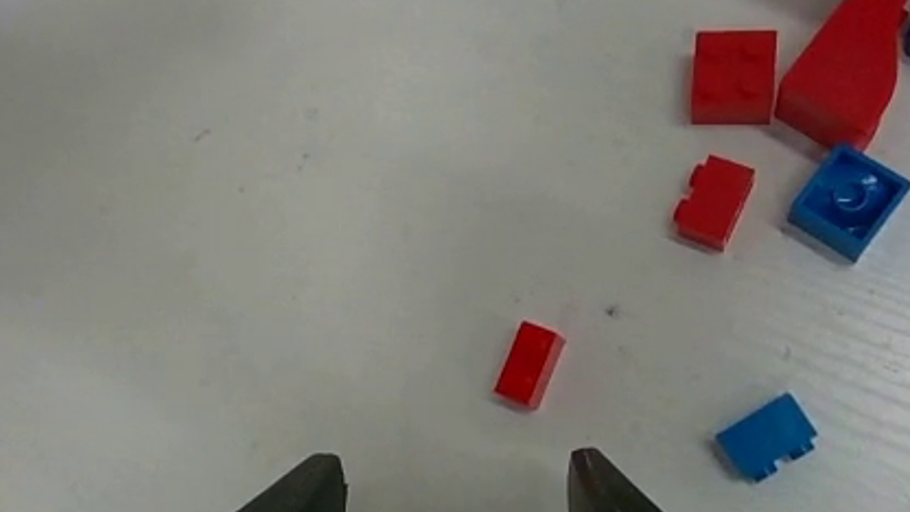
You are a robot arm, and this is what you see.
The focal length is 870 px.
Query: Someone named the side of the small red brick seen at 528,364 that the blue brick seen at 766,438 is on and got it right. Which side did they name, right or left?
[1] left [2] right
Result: 2
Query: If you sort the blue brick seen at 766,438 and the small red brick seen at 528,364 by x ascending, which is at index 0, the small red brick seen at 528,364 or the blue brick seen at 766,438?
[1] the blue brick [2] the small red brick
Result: 2
